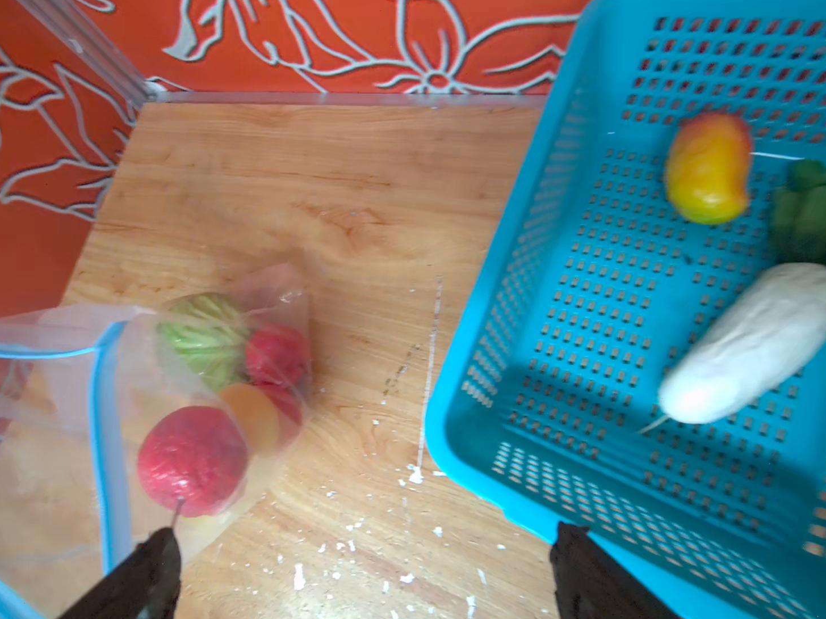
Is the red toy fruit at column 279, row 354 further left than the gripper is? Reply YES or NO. YES
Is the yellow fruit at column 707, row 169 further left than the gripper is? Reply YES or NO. NO
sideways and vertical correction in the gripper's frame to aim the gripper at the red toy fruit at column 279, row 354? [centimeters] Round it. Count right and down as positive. (-8, 9)
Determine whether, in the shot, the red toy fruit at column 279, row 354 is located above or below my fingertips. above
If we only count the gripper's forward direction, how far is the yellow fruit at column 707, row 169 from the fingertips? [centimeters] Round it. 24
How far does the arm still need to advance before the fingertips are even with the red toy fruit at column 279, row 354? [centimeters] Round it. 24
